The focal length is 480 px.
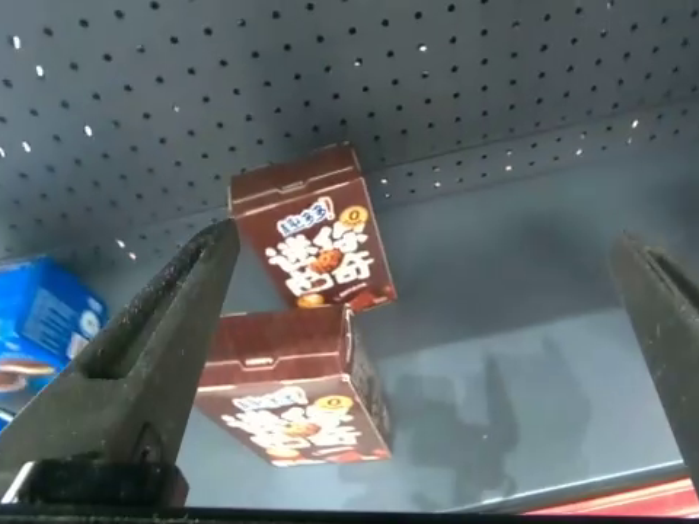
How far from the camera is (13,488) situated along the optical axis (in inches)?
2.45

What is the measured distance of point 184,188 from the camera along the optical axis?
458 mm

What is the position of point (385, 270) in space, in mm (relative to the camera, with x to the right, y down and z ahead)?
(31, 7, 400)

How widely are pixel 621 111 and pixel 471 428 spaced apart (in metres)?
0.33

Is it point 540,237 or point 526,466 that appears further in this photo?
point 540,237

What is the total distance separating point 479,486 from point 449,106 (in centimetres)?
31.1

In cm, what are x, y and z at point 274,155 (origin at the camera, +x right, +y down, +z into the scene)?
(-6.6, -9.7, 44.3)

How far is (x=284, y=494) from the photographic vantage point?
35.3 cm

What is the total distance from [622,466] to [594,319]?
0.12 meters

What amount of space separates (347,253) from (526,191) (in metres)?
0.22

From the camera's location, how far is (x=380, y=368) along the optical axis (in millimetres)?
399

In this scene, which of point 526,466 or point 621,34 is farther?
point 621,34

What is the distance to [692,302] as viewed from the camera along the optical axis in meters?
0.09

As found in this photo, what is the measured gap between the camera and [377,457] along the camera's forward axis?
1.142ft

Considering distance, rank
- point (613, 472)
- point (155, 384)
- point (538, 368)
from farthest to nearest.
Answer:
point (538, 368) > point (613, 472) > point (155, 384)

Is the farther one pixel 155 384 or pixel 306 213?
pixel 306 213

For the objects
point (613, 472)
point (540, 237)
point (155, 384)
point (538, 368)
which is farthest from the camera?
point (540, 237)

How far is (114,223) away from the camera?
482 millimetres

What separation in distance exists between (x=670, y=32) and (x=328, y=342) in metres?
0.39

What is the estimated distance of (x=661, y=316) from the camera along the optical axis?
94 millimetres

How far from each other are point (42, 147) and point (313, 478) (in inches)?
13.43

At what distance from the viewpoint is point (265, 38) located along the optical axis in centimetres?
36.1

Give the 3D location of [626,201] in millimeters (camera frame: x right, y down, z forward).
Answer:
(272, -59, 446)
